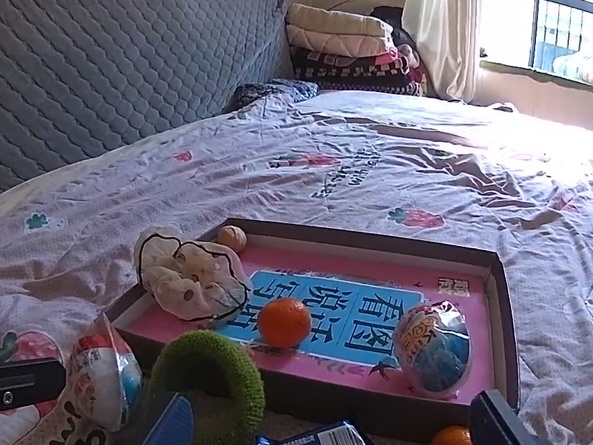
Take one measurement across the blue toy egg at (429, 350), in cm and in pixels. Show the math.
True size ≈ 4.9 cm
Endpoints: (395, 355), (471, 346)
Apparent size = √((471 - 395)² + (355 - 346)²) = 77 px
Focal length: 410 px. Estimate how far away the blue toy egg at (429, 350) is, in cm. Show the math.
Distance = focal length × true size / apparent size = 410 × 4.9 / 77 = 26.1 cm
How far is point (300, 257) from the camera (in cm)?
44.4
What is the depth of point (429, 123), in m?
1.15
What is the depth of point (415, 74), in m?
2.00
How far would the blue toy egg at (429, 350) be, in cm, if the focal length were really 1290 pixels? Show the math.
Distance = focal length × true size / apparent size = 1290 × 4.9 / 77 = 82.1 cm
